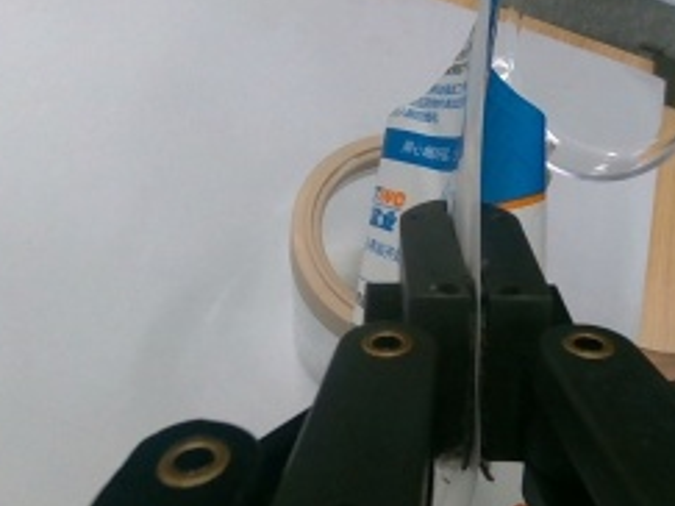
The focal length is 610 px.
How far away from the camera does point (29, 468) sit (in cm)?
24.7

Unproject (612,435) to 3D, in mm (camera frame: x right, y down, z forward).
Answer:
(28, 18, 58)

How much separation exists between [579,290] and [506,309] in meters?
0.235

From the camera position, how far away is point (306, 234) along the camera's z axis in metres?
0.196

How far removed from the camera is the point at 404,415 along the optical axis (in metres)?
0.064

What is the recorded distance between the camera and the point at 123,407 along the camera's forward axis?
0.259m

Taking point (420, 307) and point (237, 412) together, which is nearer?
point (420, 307)

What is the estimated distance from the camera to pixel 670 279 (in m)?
0.314

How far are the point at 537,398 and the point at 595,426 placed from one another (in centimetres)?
1.9

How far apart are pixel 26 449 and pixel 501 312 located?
9.10 inches

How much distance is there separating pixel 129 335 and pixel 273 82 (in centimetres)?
15.9

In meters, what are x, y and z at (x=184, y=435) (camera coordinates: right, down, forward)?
(-0.016, 0.020, 0.066)

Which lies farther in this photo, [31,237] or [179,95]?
[179,95]

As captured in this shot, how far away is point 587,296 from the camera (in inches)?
11.58

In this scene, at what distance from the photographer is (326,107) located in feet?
1.116

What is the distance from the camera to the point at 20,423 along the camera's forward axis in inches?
10.03

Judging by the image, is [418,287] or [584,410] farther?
[418,287]

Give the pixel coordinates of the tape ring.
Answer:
(315, 232)
